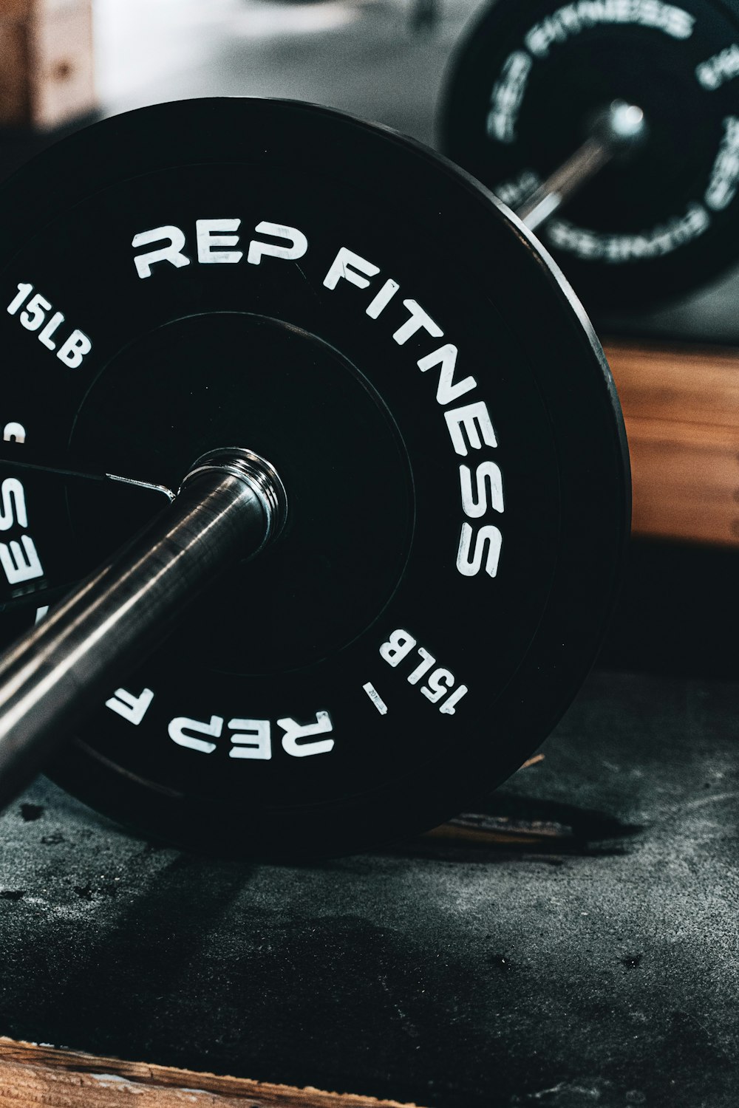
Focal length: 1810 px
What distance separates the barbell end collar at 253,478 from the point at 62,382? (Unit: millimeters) 141 mm.
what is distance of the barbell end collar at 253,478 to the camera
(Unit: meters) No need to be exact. 1.09 m.
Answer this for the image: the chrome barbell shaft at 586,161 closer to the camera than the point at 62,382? No.
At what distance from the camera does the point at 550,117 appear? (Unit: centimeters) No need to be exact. 202 cm.
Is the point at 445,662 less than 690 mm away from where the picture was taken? No.
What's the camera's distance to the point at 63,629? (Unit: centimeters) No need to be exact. 94 cm.
